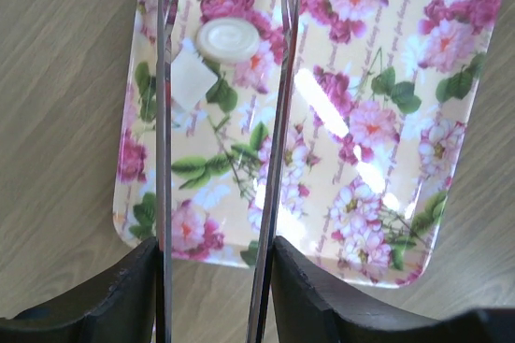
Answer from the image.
how far left-right is the tray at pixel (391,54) relative to the hand
[centimetres] Answer in JSON. Use signs: + is right.
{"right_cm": 11.3}

Tell me how much farther the gripper must advance to line up with the tray. [centimetres] Answer in JSON.
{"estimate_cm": 14.0}

